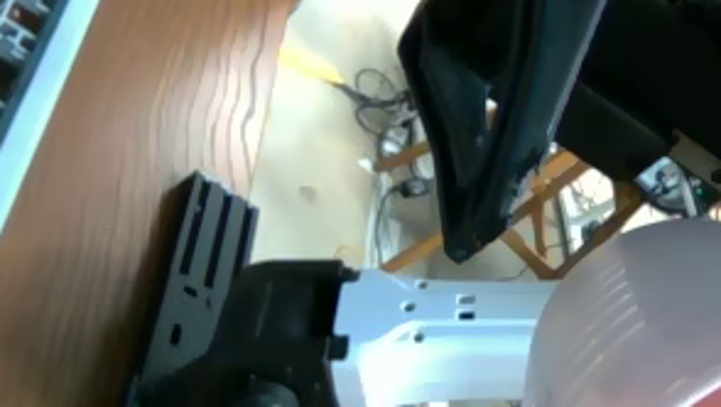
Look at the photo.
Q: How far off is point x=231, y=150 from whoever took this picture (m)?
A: roughly 0.711 m
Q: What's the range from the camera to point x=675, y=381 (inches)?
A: roughly 2.4 in
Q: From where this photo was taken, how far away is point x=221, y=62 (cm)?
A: roughly 75.8 cm
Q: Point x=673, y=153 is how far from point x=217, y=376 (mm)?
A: roughly 293 mm
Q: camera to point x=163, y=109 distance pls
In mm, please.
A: roughly 671 mm
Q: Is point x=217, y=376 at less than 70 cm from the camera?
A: yep
